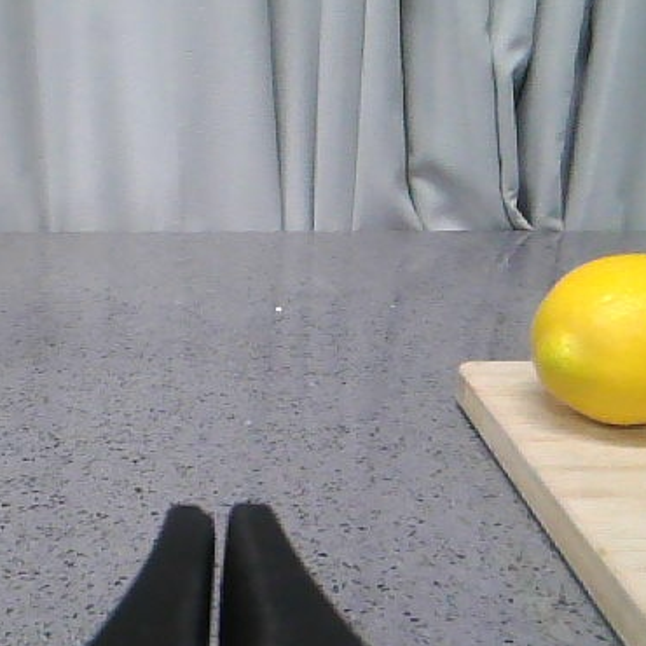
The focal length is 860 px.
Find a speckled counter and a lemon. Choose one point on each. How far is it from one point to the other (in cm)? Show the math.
Speckled counter: pixel (11, 409), depth: about 39.1 cm
Lemon: pixel (638, 337), depth: about 30.2 cm
Difference in the image plane: about 24.3 cm
Depth difference = 39.1 - 30.2 = 8.9 cm
Distance = sqrt(difference in the image plane^2 + depth difference^2) = sqrt(24.3^2 + 8.9^2) = 25.9 cm
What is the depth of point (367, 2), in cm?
64.0
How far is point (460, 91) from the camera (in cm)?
66.6
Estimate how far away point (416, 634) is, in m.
0.249
